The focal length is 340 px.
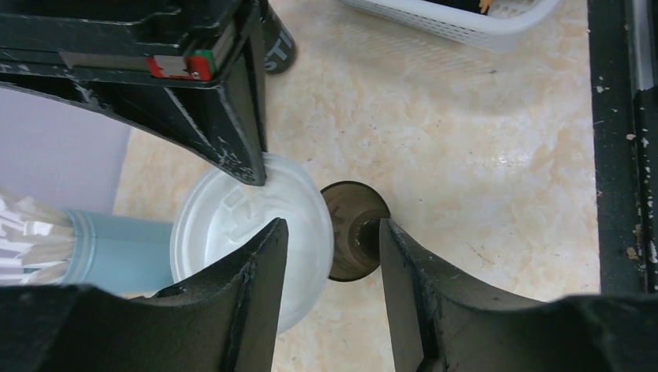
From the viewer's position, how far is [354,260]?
11.94 inches

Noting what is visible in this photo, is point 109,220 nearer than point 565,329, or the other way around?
point 565,329

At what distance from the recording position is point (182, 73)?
4.35 inches

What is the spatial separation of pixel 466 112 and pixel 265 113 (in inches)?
10.65

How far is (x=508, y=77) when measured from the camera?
1.171 feet

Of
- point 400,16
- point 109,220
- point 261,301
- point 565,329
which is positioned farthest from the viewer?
point 109,220

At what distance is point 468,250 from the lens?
1.110ft

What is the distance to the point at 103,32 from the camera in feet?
0.323

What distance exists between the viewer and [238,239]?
0.185 m

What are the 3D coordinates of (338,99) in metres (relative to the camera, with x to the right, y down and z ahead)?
(0.013, -0.114, 0.448)

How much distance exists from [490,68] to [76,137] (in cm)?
63.8

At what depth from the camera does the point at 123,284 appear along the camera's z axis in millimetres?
436

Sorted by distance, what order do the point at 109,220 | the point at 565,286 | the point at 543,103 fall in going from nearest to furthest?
the point at 565,286, the point at 543,103, the point at 109,220

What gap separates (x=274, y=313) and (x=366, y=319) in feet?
0.914

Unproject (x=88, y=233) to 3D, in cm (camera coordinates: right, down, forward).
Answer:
(-27.4, 5.4, 38.7)

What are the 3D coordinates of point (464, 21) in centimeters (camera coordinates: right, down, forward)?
(11.3, -13.7, 28.0)

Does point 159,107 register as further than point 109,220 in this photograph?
No

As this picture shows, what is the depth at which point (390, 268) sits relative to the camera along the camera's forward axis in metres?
0.119

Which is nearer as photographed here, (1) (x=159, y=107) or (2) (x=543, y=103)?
(1) (x=159, y=107)

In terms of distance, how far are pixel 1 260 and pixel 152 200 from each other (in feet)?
0.839

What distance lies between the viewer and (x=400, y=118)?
40.2 cm

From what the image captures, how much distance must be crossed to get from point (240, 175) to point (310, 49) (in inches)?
14.19

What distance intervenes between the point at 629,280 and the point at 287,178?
0.301m
